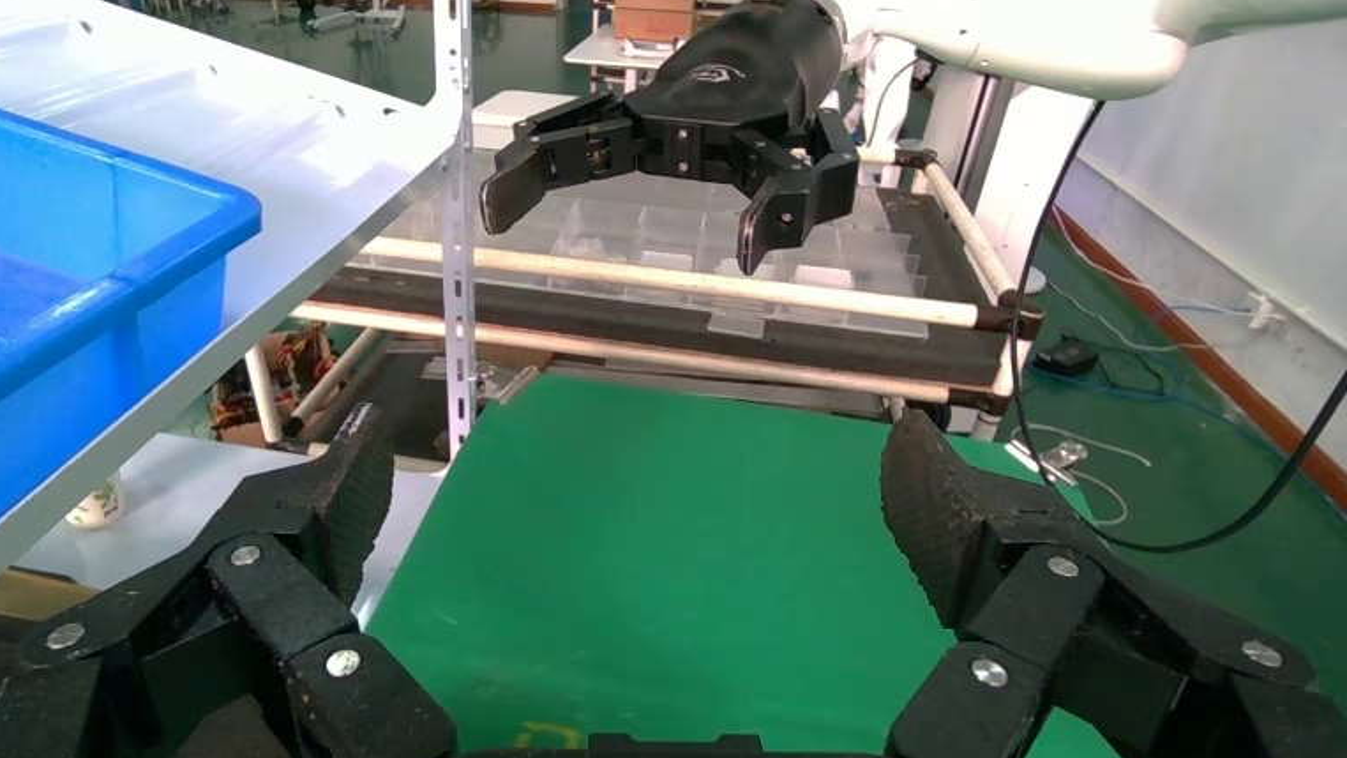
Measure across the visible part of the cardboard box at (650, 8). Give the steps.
Real size ≈ 33.2 cm
Endpoints: (615, 7), (695, 10)
Size in pixels = √((695 - 615)² + (10 - 7)²) = 80 px
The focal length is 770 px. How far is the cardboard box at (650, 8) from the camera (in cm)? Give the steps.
Distance = focal length × real size / size in pixels = 770 × 33.2 / 80 = 319.6 cm
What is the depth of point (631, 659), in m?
0.532
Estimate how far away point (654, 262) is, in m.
1.033
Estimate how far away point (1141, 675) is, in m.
0.100
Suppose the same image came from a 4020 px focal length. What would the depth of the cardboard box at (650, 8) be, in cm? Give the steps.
Distance = focal length × real size / size in pixels = 4020 × 33.2 / 80 = 1668.3 cm
